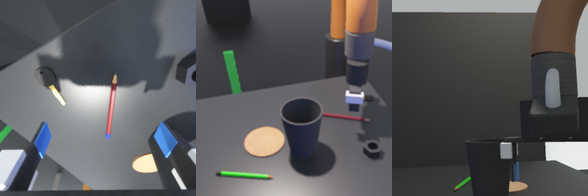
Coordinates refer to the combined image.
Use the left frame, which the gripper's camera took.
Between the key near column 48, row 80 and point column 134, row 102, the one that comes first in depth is the key near column 48, row 80.
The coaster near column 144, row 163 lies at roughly 9.7 inches from the camera.
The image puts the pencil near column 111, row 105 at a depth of 5.9 inches.
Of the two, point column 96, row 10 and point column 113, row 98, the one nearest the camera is point column 113, row 98.
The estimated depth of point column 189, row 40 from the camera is 4.5 inches.
